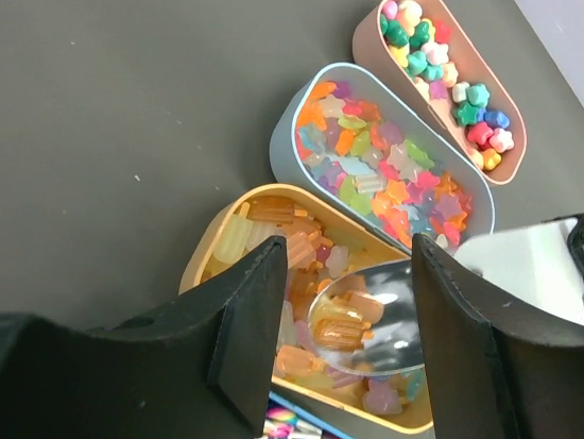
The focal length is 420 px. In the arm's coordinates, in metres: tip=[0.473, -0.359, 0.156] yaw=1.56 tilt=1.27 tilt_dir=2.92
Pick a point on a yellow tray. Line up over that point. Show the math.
Yellow tray: pixel (414, 420)
Going straight down, the gripper lands at: (233, 282)
Gap right in the picture ≈ 0.121 m
Gap up in the picture ≈ -0.084 m
Picture right, in the arm's axes = (cos(yaw), sin(yaw)) = (cos(1.56), sin(1.56)) = (0.011, 1.000)
Picture up, in the arm's axes = (-sin(yaw), cos(yaw)) = (-1.000, 0.011)
Move = gap right * picture right + gap up * picture up = 0.121 * (0.011, 1.000) + (-0.084) * (-1.000, 0.011) = (0.085, 0.120) m
Goal = tip + move = (0.473, -0.359) + (0.085, 0.120) = (0.558, -0.239) m
Length of the move = sqrt(0.085^2 + 0.120^2) = 0.147 m
Lined up before moving (within 0.02 m)? 0.147 >= 0.02, so no
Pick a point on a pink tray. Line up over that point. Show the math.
Pink tray: pixel (372, 55)
Going straight down, the gripper lands at: (233, 282)
Gap right in the picture ≈ 0.084 m
Gap up in the picture ≈ 0.177 m
Picture right, in the arm's axes = (cos(yaw), sin(yaw)) = (cos(1.56), sin(1.56)) = (0.011, 1.000)
Picture up, in the arm's axes = (-sin(yaw), cos(yaw)) = (-1.000, 0.011)
Move = gap right * picture right + gap up * picture up = 0.084 * (0.011, 1.000) + 0.177 * (-1.000, 0.011) = (-0.176, 0.086) m
Goal = tip + move = (0.473, -0.359) + (-0.176, 0.086) = (0.297, -0.273) m
Length of the move = sqrt((-0.176)^2 + 0.086^2) = 0.196 m
Lined up before moving (within 0.02 m)? 0.196 >= 0.02, so no
